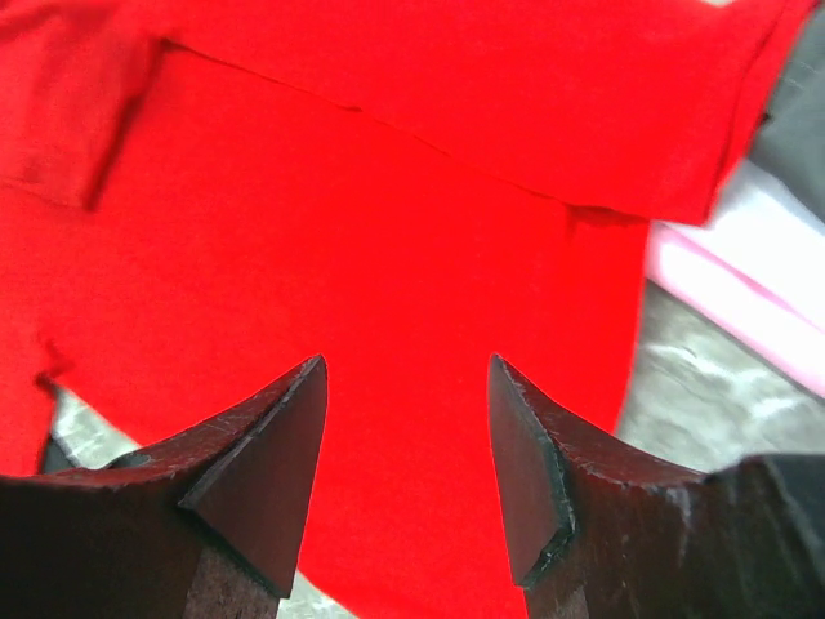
If the camera were level and pointing due north, would the pink cloth at x=743, y=267 be toward the west or east?
east
Suppose the image is mirrored across its horizontal midline. Is the pink cloth at x=743, y=267 then right or left of centre?
right
